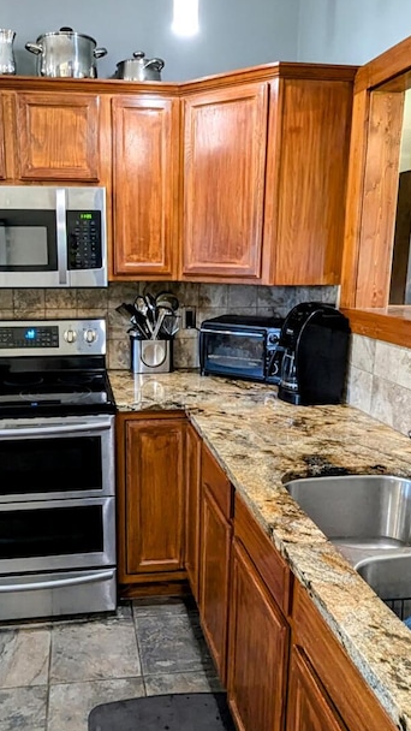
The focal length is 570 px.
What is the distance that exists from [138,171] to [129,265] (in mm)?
414

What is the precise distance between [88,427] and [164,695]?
100 cm

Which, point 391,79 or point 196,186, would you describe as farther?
point 196,186

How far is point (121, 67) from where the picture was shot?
2.50m

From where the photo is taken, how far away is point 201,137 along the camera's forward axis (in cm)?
250

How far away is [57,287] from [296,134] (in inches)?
48.4

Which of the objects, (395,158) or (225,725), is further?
(395,158)

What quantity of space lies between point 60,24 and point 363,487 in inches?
95.8

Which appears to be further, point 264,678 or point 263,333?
point 263,333

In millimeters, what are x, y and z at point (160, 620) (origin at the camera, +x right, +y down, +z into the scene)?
(-202, 1088, 2452)

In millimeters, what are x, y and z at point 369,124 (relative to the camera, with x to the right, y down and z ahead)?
(624, -937, 2291)

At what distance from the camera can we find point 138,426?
237cm

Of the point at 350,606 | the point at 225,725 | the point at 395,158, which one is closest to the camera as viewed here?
the point at 350,606

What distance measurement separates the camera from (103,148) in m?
2.46

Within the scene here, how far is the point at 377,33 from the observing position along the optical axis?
2189mm

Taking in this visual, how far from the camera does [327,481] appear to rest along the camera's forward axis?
5.56 feet

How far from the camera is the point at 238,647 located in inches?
68.5

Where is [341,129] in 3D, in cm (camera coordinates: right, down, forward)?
(54, -96, 238)

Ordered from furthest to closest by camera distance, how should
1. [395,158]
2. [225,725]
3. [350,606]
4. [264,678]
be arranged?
1. [395,158]
2. [225,725]
3. [264,678]
4. [350,606]

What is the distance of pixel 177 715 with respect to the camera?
193 centimetres

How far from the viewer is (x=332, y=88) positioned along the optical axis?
233 cm

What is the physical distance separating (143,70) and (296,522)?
6.78ft

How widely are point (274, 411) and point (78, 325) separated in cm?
111
